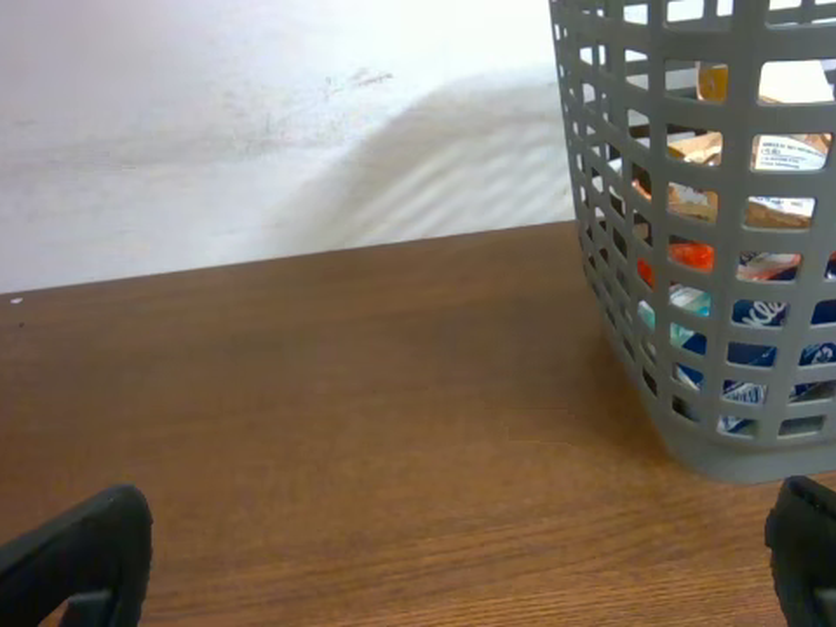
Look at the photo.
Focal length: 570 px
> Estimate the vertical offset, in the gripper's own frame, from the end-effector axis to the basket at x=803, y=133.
4.6 cm up.
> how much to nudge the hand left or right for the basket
10.2 cm to the right.
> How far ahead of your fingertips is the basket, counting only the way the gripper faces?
11.6 cm.
